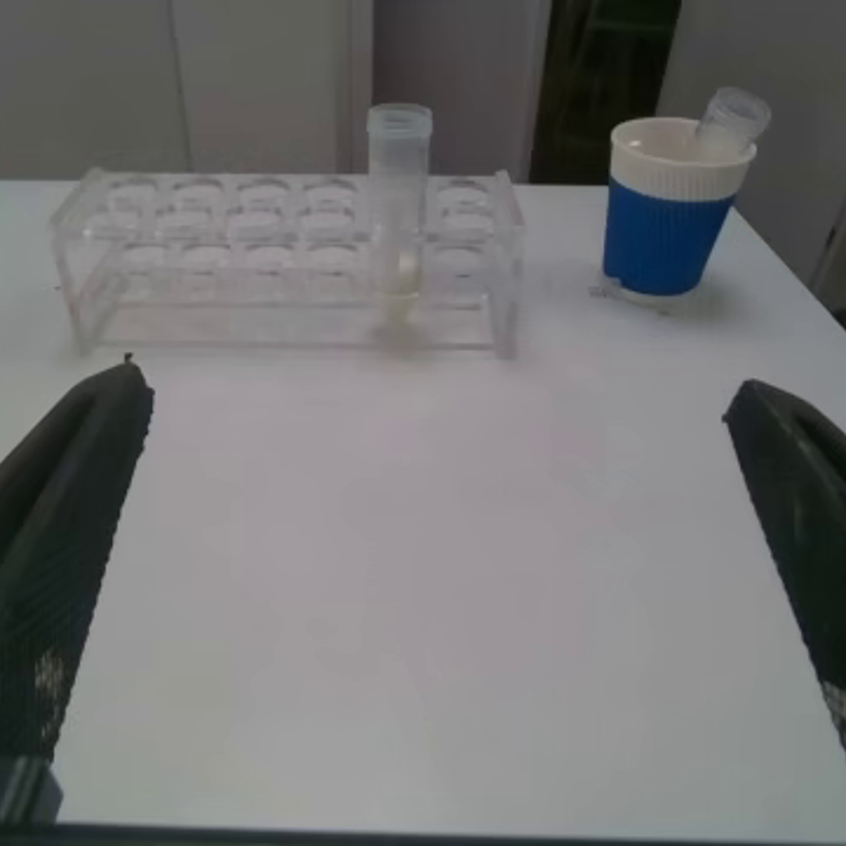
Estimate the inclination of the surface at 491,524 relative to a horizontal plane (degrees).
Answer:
0
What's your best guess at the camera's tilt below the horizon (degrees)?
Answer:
39
